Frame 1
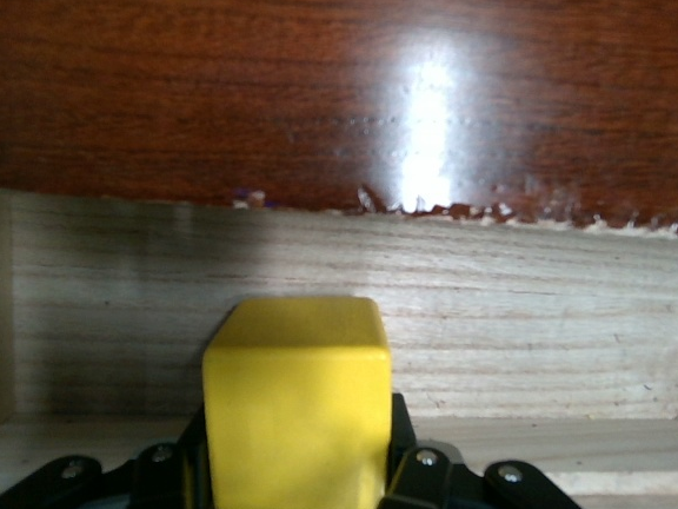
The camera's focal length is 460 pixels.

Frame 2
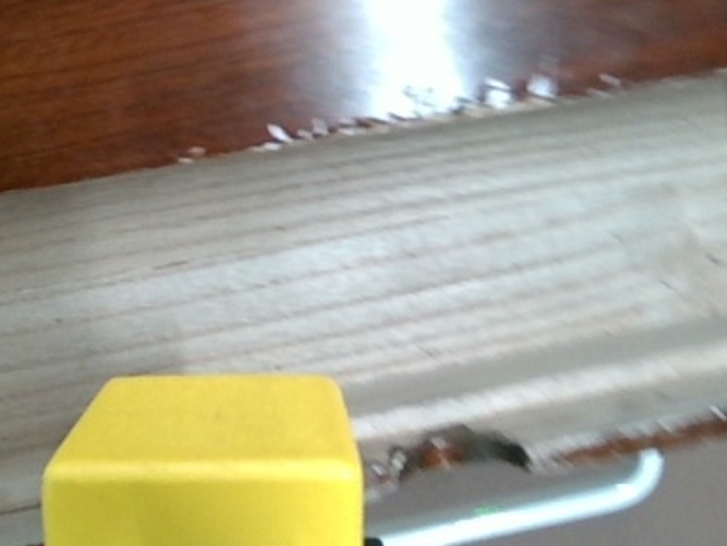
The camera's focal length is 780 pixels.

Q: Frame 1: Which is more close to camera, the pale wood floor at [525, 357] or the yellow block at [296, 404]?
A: the yellow block
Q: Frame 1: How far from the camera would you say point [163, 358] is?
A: 17.5 cm
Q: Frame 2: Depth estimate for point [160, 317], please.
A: 27.3 cm
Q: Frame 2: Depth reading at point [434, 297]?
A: 29.3 cm
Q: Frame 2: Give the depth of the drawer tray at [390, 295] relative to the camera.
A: 28.9 cm
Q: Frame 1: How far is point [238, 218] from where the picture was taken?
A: 17.2 cm
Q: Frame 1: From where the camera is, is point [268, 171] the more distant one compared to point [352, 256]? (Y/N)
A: N
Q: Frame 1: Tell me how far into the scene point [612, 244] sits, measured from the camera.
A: 19.0 cm
